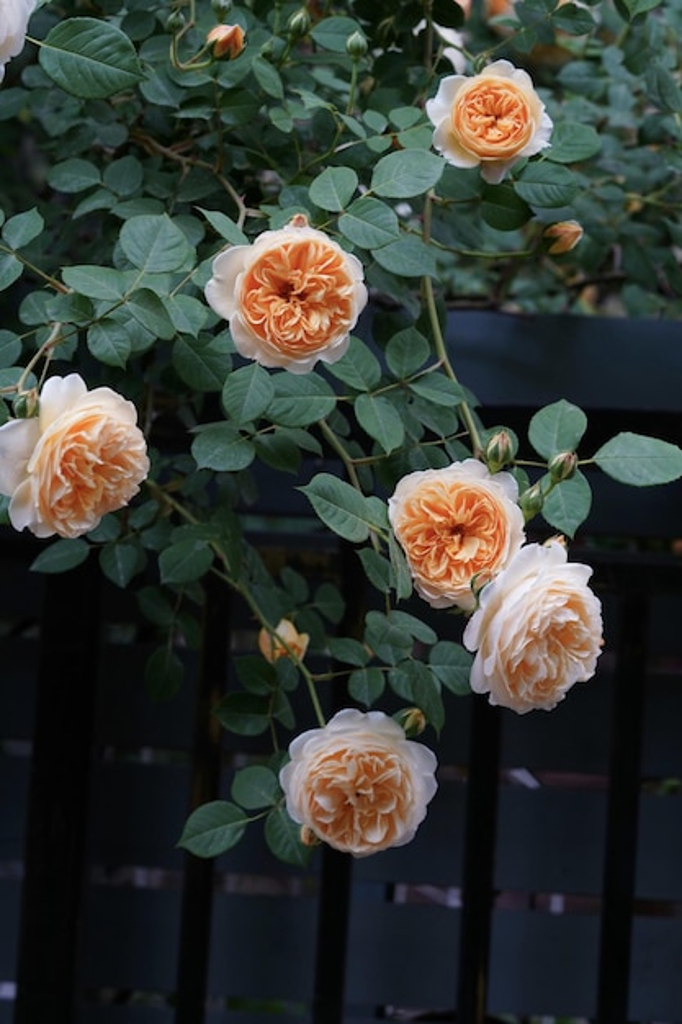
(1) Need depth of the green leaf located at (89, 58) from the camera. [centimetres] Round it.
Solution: 90 centimetres
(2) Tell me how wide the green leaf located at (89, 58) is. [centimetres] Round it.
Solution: 4 centimetres
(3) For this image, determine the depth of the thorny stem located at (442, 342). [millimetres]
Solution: 993 millimetres
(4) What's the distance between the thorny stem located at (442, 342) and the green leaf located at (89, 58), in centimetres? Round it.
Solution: 26 centimetres
